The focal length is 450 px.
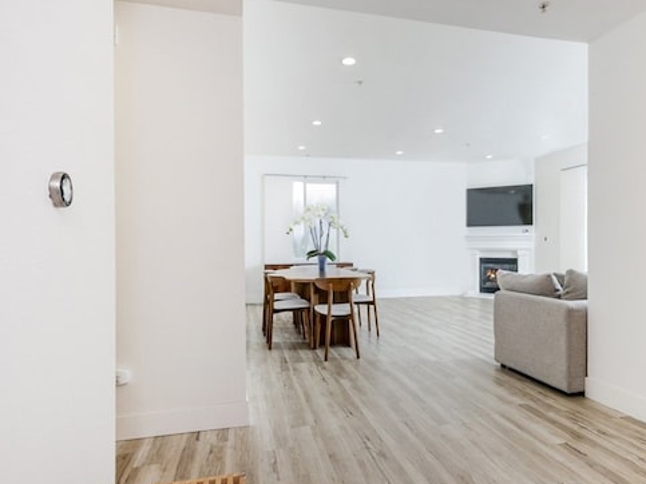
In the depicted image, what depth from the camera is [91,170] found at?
1.37m

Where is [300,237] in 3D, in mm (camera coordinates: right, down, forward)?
(-395, -85, 8261)

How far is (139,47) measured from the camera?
2577 mm

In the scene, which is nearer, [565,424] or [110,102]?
[110,102]

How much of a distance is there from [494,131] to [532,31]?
3605mm

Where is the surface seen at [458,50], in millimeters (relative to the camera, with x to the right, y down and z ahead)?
(1097, -1552, 3527)

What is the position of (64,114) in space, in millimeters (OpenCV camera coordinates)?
(-656, -327, 1212)

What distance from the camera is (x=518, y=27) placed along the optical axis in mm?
2685

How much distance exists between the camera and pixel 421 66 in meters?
3.88

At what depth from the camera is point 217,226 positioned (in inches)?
105

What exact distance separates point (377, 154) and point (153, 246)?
5.95 meters

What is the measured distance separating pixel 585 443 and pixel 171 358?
2.30 m

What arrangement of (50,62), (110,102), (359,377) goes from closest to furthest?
(50,62) < (110,102) < (359,377)

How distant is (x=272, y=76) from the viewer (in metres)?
4.30

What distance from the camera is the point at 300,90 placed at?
464 cm

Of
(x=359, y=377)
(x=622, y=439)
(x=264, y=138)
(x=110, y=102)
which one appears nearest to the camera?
(x=110, y=102)

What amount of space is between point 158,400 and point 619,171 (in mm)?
3097

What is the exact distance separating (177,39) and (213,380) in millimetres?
1964

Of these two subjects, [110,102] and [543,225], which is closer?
[110,102]

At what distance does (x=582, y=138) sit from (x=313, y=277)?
4.89 meters

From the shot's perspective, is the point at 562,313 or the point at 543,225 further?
the point at 543,225

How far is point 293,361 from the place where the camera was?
4.07 metres

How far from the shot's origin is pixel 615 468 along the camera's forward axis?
1.96m
